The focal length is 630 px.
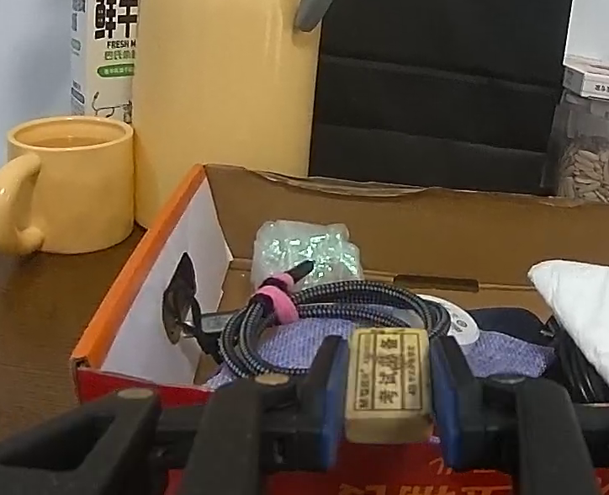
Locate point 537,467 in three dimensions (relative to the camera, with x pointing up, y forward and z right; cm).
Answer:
(-2.8, 7.2, 2.9)

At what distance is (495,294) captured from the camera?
41.7cm

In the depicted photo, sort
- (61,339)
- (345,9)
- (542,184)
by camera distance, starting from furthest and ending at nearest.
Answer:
(542,184) → (345,9) → (61,339)

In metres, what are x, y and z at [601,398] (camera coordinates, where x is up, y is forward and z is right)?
(-0.063, 0.227, 0.117)

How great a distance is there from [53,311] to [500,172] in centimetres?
40.8

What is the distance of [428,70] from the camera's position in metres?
0.54

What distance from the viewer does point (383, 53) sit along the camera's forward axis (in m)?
0.54

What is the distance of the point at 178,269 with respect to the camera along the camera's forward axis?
1.030 feet

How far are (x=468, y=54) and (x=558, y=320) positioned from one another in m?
0.35

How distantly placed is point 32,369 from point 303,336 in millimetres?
150

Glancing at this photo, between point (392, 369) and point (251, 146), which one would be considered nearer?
point (392, 369)

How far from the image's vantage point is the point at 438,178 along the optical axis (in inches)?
22.55

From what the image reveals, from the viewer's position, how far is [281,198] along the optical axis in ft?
1.32

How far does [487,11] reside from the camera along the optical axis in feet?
1.69

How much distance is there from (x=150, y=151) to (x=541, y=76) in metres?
0.35

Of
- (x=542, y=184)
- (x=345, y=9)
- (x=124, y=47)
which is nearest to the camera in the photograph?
(x=124, y=47)

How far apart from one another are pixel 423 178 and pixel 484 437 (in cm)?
49.7

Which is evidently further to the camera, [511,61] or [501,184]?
[501,184]

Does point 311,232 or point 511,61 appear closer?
point 311,232

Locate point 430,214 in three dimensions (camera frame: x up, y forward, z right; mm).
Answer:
(21, 403, 82)

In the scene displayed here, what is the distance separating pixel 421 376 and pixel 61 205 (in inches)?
13.56

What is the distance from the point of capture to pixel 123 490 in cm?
7.8

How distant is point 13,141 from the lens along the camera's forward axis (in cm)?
40.0
